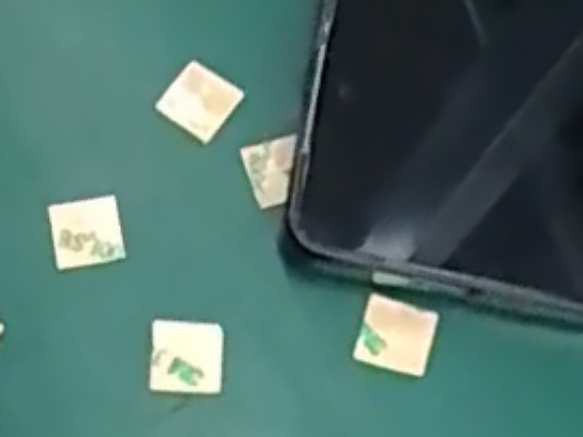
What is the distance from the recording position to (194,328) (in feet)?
0.903

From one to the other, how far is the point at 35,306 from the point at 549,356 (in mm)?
111

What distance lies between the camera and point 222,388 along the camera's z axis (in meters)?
0.273

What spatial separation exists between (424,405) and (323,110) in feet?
0.220

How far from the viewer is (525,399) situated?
276 mm

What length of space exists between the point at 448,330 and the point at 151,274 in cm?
6.5

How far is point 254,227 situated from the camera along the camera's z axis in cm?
28.5

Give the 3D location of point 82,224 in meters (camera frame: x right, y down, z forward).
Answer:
(-0.046, 0.001, 0.280)

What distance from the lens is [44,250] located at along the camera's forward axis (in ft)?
0.911

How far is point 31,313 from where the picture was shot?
0.273 m

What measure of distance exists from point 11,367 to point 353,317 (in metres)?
0.075

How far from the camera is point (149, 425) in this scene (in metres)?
0.269

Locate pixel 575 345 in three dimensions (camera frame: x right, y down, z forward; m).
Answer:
(0.060, 0.027, 0.280)

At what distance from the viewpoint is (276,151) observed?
29.1 centimetres

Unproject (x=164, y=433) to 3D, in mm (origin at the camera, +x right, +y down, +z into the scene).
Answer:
(-27, 46, 269)

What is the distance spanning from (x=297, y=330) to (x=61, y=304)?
0.052 metres

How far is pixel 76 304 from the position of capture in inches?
10.87

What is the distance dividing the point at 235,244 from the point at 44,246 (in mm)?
43
